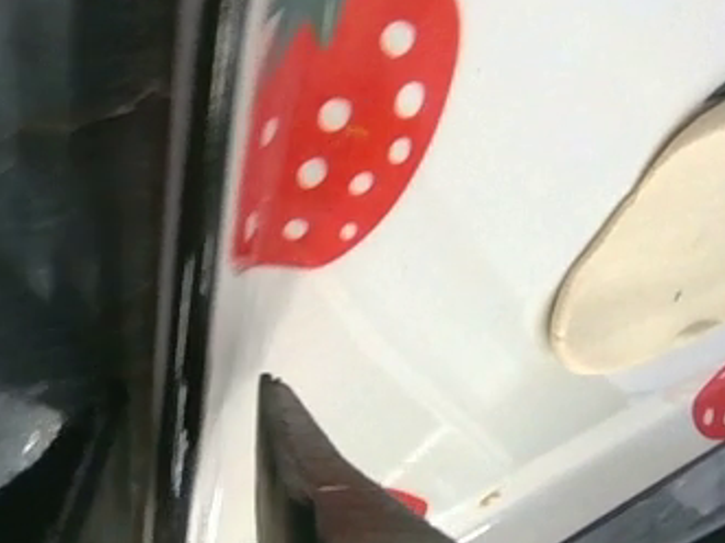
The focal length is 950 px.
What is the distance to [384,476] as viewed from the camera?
0.226m

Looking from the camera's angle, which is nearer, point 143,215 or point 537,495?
point 143,215

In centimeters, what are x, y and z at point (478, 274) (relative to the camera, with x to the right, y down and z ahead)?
(2.1, 0.1, 18.8)

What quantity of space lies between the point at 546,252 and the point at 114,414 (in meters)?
0.105

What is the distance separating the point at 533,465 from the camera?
0.954 feet

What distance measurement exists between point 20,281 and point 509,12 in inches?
3.08

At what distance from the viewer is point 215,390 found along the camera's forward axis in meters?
0.154

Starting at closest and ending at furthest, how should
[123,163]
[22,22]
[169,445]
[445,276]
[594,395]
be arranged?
[22,22], [123,163], [169,445], [445,276], [594,395]

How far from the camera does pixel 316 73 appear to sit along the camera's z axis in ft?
0.399

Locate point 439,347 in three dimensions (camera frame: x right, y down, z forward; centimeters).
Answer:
(1.5, 1.5, 19.9)

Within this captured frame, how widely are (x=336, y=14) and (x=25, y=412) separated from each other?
0.072 m

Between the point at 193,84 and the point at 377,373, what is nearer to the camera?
the point at 193,84

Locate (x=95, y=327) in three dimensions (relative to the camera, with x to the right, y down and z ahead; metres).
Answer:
(-0.038, 0.008, 0.132)

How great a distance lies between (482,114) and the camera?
154 millimetres

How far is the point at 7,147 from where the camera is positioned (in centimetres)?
10.3

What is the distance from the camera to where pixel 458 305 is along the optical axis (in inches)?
7.55

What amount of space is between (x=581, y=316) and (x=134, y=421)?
0.112m

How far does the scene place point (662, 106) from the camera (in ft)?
0.621

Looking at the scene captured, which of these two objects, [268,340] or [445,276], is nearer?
[268,340]

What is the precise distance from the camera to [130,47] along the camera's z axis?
0.105 m

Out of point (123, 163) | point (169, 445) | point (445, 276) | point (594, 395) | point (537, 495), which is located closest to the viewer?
point (123, 163)

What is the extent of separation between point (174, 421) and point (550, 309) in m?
0.104

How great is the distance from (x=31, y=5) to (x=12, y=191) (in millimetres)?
24
